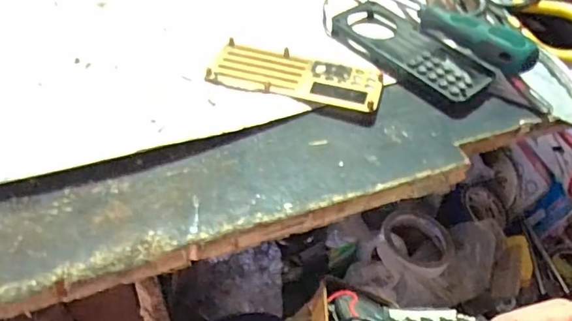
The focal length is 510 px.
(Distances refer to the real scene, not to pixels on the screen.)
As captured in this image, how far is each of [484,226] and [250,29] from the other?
234mm

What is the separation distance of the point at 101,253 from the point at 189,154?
2.74 inches

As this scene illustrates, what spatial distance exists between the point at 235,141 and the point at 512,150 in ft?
1.00

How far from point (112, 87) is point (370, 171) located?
156 millimetres

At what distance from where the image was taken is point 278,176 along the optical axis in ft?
0.86

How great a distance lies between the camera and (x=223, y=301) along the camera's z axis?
34.6 centimetres

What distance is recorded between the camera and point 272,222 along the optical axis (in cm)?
24.5

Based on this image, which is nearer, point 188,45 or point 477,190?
point 188,45

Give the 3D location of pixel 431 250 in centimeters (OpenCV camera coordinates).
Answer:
(12.4, 7.7, 43.0)

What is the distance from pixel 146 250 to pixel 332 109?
5.31 inches

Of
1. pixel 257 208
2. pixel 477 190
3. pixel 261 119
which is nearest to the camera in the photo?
pixel 257 208

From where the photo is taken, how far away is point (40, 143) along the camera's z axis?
0.852 feet

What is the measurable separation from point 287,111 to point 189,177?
0.238 feet

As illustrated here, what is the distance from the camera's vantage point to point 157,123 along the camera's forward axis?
277 mm

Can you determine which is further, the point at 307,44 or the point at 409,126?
the point at 307,44

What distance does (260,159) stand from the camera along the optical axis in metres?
0.27

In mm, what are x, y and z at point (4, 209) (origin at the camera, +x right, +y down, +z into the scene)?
(-129, 23, 233)

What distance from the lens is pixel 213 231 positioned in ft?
0.77

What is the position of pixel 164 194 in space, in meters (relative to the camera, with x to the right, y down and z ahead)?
(-0.060, 0.017, 0.248)

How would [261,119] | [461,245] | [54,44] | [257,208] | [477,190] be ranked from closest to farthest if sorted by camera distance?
[257,208]
[261,119]
[54,44]
[461,245]
[477,190]

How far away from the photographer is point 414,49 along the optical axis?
0.33m

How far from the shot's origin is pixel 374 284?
0.40m
